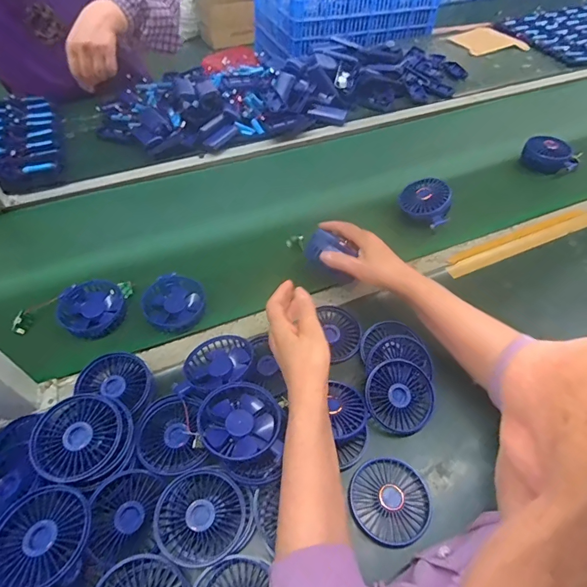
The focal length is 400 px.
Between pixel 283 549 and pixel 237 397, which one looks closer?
pixel 283 549

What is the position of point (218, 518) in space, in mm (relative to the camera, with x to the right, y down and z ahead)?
(-77, 231, 413)

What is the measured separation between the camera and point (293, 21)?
138.1 centimetres

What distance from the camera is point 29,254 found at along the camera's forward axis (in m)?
0.628

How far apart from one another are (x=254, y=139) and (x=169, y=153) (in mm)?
185

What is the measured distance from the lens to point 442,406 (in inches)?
19.91

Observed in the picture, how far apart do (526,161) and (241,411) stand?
77.5 cm

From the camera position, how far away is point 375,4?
1.447 m

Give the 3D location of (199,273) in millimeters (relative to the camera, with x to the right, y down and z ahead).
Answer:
(-170, -36, 731)

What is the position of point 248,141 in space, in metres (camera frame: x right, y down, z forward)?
(-0.098, -0.329, 0.874)

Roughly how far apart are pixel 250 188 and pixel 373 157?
293 mm

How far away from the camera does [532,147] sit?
82.0cm

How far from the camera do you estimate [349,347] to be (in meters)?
0.562

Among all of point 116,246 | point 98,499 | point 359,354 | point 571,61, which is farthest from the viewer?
point 571,61

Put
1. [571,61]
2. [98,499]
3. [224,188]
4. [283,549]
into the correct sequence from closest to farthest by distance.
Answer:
[283,549] → [98,499] → [224,188] → [571,61]

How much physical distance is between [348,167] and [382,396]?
58.9cm

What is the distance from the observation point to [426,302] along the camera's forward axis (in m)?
0.520

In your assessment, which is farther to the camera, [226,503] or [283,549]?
[226,503]

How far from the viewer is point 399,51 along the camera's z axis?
1013mm

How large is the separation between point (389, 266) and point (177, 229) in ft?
1.378

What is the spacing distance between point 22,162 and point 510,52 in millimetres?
1317

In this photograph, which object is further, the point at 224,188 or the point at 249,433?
the point at 224,188

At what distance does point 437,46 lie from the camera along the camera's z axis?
3.939 ft
